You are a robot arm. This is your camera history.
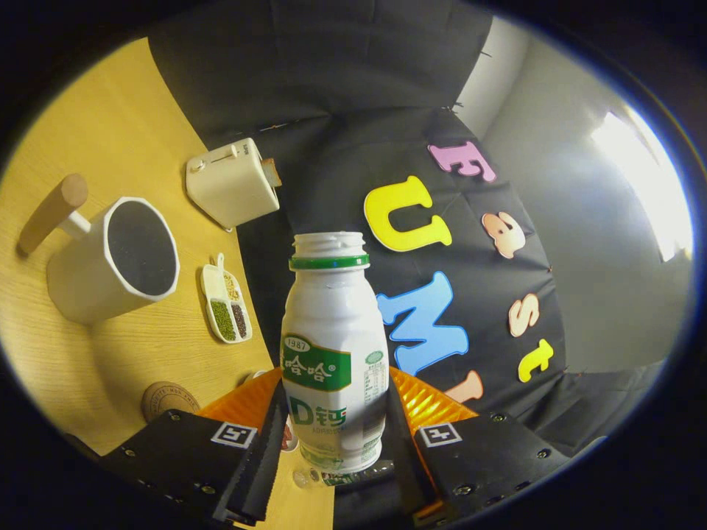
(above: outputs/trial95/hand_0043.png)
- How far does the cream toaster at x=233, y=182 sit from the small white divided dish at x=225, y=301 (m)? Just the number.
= 0.362
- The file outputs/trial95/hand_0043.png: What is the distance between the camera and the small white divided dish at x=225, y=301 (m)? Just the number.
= 0.524
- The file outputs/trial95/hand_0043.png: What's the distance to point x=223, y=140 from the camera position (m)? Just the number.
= 1.042
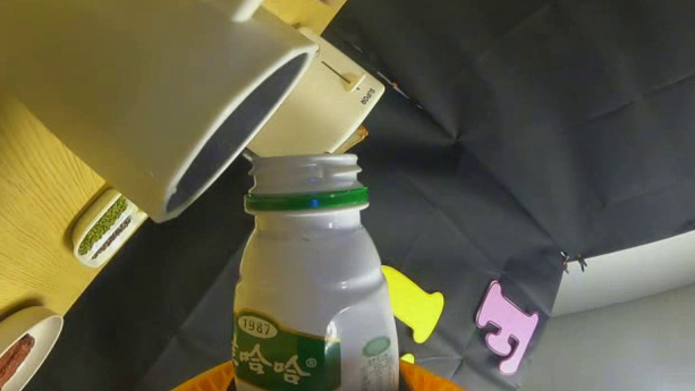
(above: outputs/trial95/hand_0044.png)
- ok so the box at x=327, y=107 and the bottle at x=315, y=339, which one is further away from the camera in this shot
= box
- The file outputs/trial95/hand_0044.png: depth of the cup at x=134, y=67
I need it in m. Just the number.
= 0.093
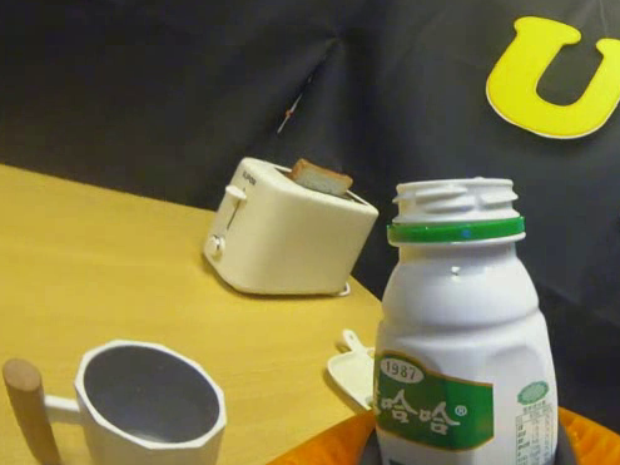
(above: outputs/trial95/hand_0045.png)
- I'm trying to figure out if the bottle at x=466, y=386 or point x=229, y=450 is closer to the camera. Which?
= bottle at x=466, y=386
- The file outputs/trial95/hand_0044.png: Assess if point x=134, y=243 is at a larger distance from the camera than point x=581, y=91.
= No.
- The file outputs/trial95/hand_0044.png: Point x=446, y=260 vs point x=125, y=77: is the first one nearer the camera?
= No.
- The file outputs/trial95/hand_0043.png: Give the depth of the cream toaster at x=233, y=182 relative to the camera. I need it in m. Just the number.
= 0.563
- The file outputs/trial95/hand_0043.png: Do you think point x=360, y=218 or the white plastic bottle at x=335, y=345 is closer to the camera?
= white plastic bottle at x=335, y=345
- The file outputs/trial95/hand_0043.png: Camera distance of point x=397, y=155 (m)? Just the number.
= 1.140
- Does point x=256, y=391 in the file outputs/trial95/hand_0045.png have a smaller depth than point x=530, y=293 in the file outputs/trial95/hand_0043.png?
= Yes.
